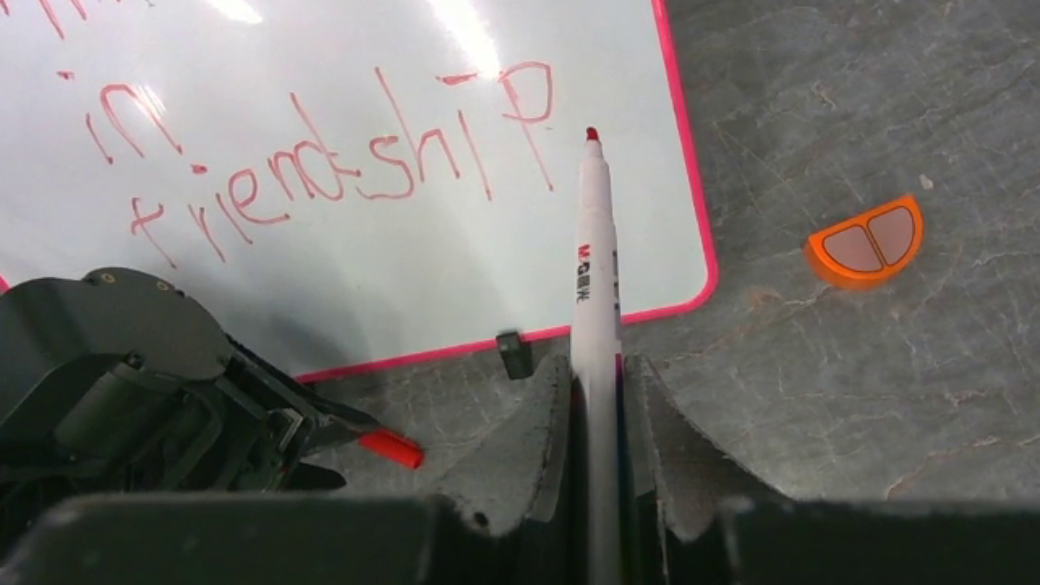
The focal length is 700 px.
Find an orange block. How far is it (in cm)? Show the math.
Pixel: (862, 250)
Opposite edges: (816, 272), (922, 227)
Span in the image = √((922 - 816)² + (272 - 227)²) = 115 px
True span ≈ 6.3 cm
Depth = focal length × true span / span in the image = 700 × 6.3 / 115 = 38.3 cm
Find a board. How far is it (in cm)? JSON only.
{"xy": [266, 93], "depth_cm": 34.9}
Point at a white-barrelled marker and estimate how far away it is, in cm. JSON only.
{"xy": [595, 328], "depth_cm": 13.9}
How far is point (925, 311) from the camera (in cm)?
41.2
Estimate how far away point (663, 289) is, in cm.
39.9
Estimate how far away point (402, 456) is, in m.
0.438
